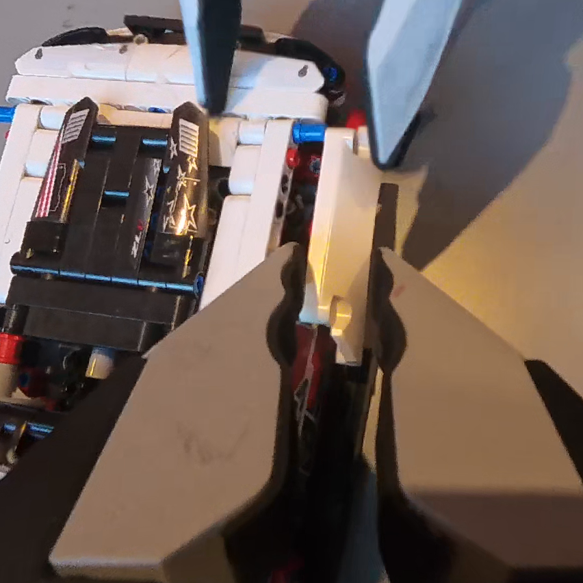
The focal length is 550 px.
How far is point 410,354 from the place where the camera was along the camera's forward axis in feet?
0.306

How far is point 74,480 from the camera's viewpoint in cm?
7.6

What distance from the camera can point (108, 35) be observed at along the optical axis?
0.626 ft

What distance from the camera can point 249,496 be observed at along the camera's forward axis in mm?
71

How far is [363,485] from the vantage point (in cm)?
16.9
